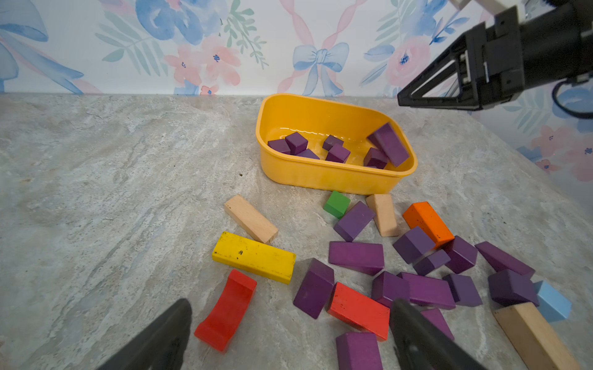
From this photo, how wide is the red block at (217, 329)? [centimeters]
2.8
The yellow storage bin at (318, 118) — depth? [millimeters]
394
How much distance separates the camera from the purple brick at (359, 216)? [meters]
0.291
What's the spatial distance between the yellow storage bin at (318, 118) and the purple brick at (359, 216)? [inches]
7.7
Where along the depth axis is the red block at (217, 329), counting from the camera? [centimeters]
17.7
